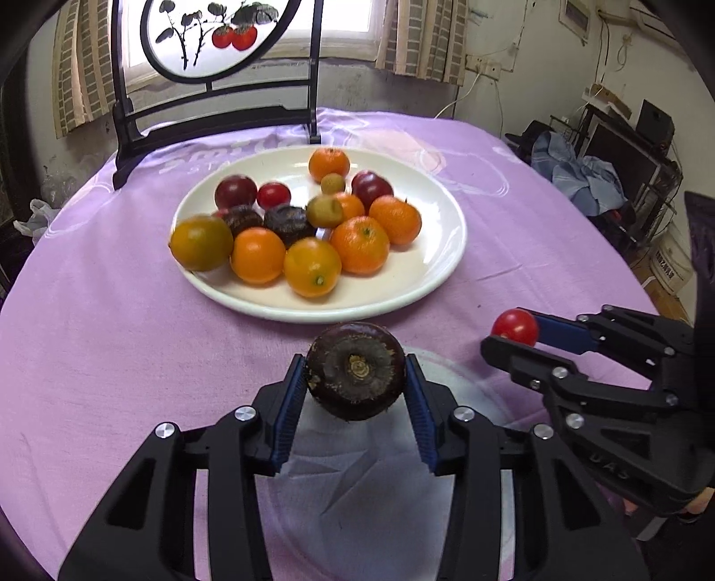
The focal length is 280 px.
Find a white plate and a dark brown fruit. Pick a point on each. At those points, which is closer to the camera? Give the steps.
White plate: pixel (413, 271), depth ~ 20.8 cm
Dark brown fruit: pixel (356, 362), depth ~ 10.8 cm
Compare the depths: 10.8 < 20.8
Closer: dark brown fruit
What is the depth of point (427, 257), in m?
0.217
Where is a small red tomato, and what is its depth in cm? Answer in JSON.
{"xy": [517, 325], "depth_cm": 12.5}
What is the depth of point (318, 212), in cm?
18.1
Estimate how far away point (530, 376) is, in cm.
10.0
